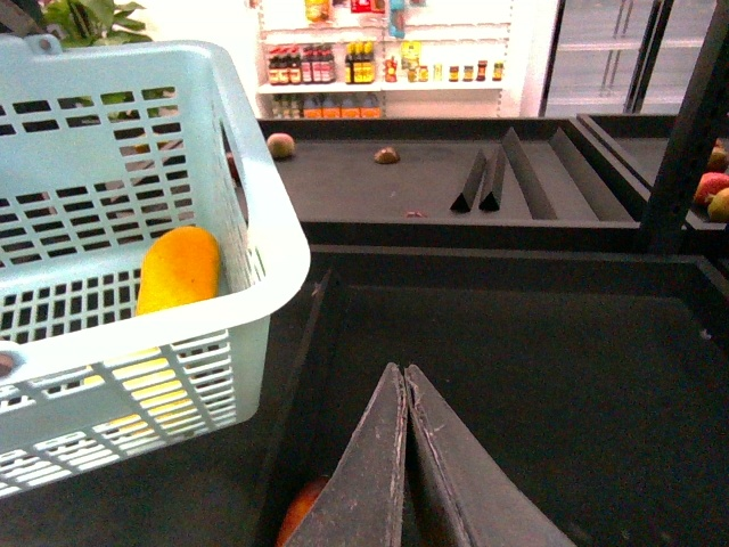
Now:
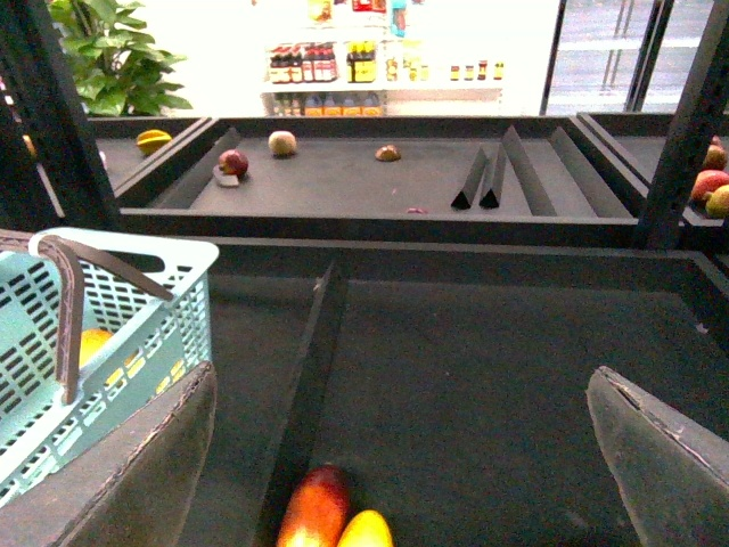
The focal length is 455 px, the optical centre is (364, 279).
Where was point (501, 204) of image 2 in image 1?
[501, 207]
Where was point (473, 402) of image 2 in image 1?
[473, 411]
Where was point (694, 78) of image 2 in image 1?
[696, 80]
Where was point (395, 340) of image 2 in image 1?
[394, 346]
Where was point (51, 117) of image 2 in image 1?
hidden
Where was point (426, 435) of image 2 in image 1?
hidden
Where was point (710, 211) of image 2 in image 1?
[712, 214]
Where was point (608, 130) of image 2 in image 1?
[608, 131]
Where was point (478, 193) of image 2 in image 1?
[478, 196]
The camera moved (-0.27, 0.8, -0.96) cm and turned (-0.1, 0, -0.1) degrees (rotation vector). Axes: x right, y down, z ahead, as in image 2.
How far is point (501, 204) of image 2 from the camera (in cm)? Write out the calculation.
Same point in image 1: (501, 207)
Lens distortion: small
Without the rotation = (501, 207) rotated by (0.1, 0, 0.1) degrees = (501, 206)
Disparity in y = 206 − 204 = 2 px, too small to triangulate
Depth by eye ≈ 107.4 cm
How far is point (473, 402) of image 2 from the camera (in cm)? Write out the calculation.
Same point in image 1: (473, 411)
Lens distortion: small
Without the rotation = (473, 411) rotated by (0.1, 0, 0.1) degrees = (473, 410)
Disparity in y = 410 − 402 = 8 px, too small to triangulate
Depth by eye ≈ 60.7 cm
